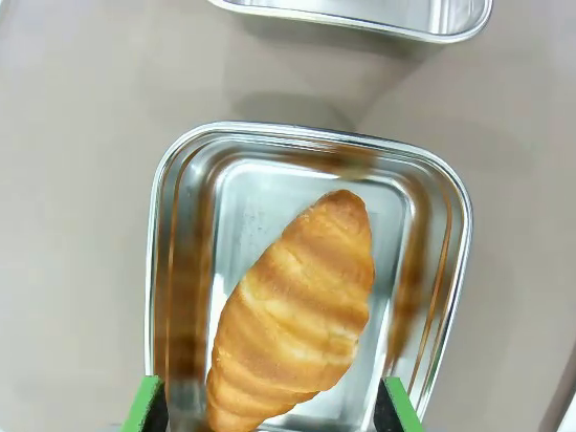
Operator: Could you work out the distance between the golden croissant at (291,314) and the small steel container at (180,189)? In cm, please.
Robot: The distance is about 7.3 cm.
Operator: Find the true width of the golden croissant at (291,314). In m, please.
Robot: Best guess: 0.065 m.
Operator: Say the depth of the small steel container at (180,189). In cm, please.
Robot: I'd say 15.9 cm.
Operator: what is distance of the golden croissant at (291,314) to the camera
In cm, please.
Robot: 16.4 cm or so.
